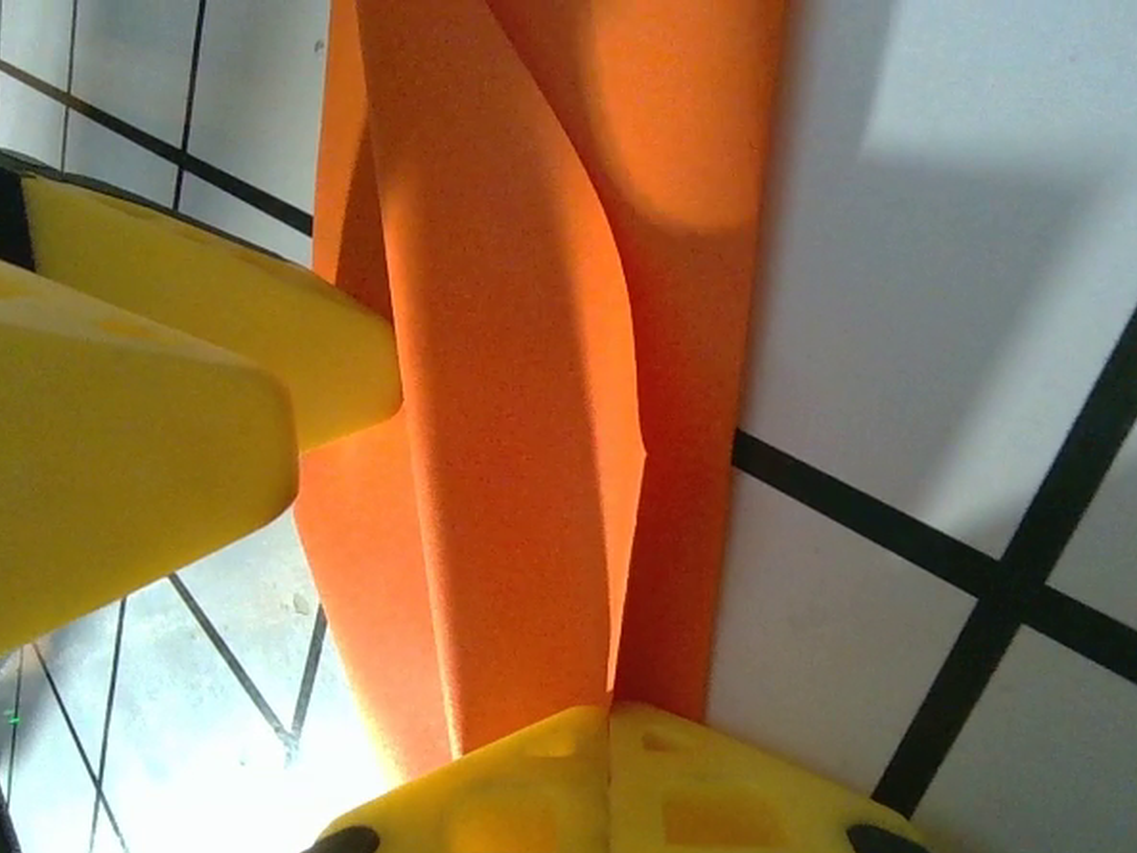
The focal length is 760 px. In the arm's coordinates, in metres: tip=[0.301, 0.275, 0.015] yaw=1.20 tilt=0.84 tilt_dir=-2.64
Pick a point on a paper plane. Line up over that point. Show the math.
Paper plane: at (514, 384)
Going straight down, the gripper lands at: (627, 739)
Gap right in the image ≈ -0.011 m
Gap up in the image ≈ 0.046 m
Image right, in the arm's axes = (cos(yaw), sin(yaw)) = (cos(1.20), sin(1.20)) = (0.362, 0.932)
Image up, in the arm's axes = (-sin(yaw), cos(yaw)) = (-0.932, 0.362)
Move = gap right × image right + gap up × image up = -0.011 × (0.362, 0.932) + 0.046 × (-0.932, 0.362) = (-0.047, 0.006) m
New position = tip + move = (0.301, 0.275) + (-0.047, 0.006) = (0.254, 0.281) m
Length of the move = √((-0.047)² + 0.006²) = 0.047 m
Lined up to begin with (within 0.02 m)? 0.047 ≥ 0.02, so no
